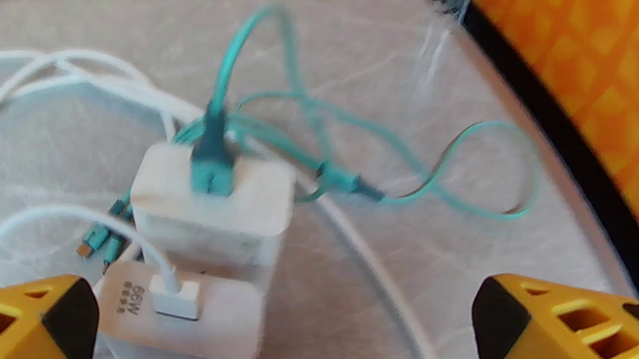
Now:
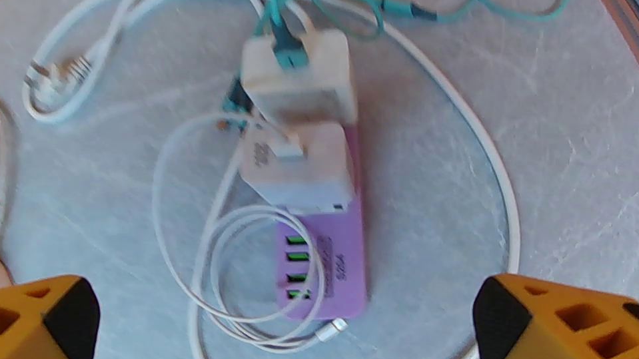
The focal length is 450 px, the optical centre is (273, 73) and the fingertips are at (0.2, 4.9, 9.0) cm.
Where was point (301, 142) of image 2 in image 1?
[198, 296]
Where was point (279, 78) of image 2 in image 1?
[184, 202]
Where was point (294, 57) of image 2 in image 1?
[217, 176]
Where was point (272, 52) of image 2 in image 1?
[189, 161]
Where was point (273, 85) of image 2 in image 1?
[173, 209]
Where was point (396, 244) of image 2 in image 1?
out of view
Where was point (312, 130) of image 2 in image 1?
[212, 287]
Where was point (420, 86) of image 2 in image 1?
[349, 274]
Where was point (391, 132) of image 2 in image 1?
[302, 321]
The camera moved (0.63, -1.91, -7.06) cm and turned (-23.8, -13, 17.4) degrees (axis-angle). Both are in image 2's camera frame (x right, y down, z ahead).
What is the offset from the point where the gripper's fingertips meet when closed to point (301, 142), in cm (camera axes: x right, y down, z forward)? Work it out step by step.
Match in image 1: (198, 296)
Lens distortion: too large to triangulate
Depth ≈ 20.4 cm
Right of the camera = (x − centre x) × depth ÷ focal length = (301 − 273) × 20.4 ÷ 450 = 1.3 cm
Down from the camera = (y − centre y) × depth ÷ focal length = (142 − 73) × 20.4 ÷ 450 = 3.1 cm
Offset = (right, down, depth) − fingertips = (1.3, 3.1, 20.4) − (0.2, 4.9, 9.0) = (1.1, -1.8, 11.4) cm
Between the fingers? no
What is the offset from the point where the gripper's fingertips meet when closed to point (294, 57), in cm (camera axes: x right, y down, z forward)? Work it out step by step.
Match in image 1: (217, 176)
Lens distortion: small
Corrected for the turn = (217, 176) rotated by (23.8, 13, -17.4) degrees = (324, -15)
Shift in y = -15 − 57 = -72 px
Pixels from centre = -15 − 73 = -88 px
Depth = (focal length × move down − pixels from centre × move ahead) ÷ shift = (450 × (-1.91) − (-88) × (-7.06)) ÷ (-72) = (-859.5 − 621.28) ÷ (-72) = -1480.78 ÷ (-72) = 20.6 cm
Right of the camera = (x − centre x) × depth ÷ focal length = (294 − 273) × 20.6 ÷ 450 = 1.0 cm
Down from the camera = (y − centre y) × depth ÷ focal length = (57 − 73) × 20.6 ÷ 450 = -0.7 cm
Offset = (right, down, depth) − fingertips = (1.0, -0.7, 20.6) − (0.2, 4.9, 9.0) = (0.8, -5.6, 11.6) cm
Between the fingers? no
